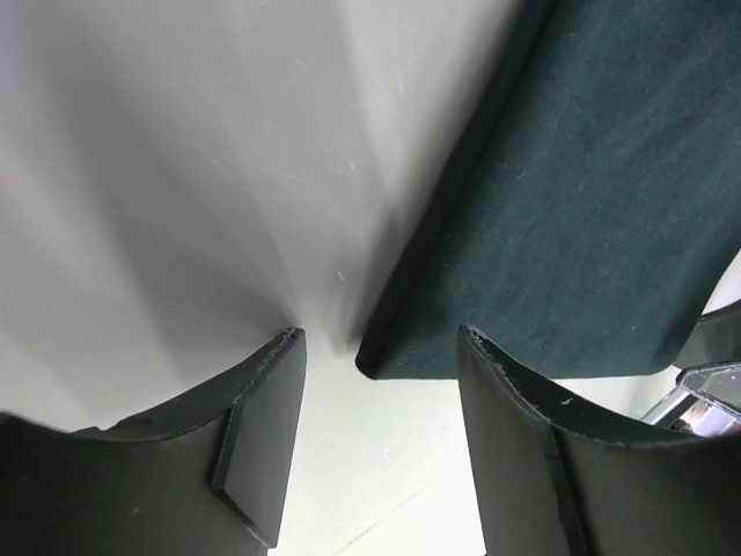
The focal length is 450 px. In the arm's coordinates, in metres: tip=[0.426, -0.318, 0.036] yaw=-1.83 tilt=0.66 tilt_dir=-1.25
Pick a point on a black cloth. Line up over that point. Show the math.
Black cloth: pixel (587, 240)
Where the gripper would land: (359, 317)
Error right in the image ~ 0.104 m
Error up in the image ~ 0.008 m
Image right, in the arm's axes = (cos(yaw), sin(yaw)) = (cos(-1.83), sin(-1.83)) = (-0.256, -0.967)
Image up, in the arm's axes = (-sin(yaw), cos(yaw)) = (0.967, -0.256)
Move = error right * image right + error up * image up = 0.104 * (-0.256, -0.967) + 0.008 * (0.967, -0.256) = (-0.019, -0.103) m
Goal = tip + move = (0.426, -0.318) + (-0.019, -0.103) = (0.407, -0.421) m
Distance to move = sqrt((-0.019)**2 + (-0.103)**2) = 0.105 m
Already lined up (within 0.02 m)? 0.105 >= 0.02, so no
